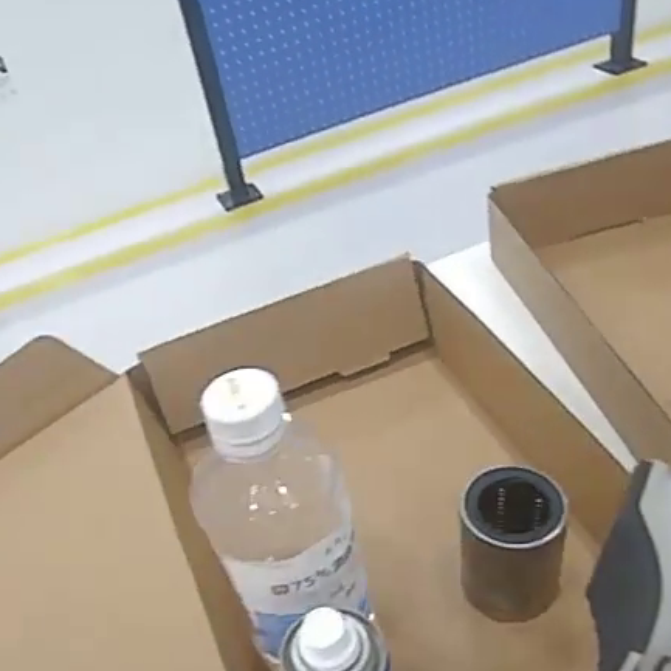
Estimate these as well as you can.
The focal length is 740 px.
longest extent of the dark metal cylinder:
8 cm
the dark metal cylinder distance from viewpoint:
37 cm
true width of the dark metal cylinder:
5 cm
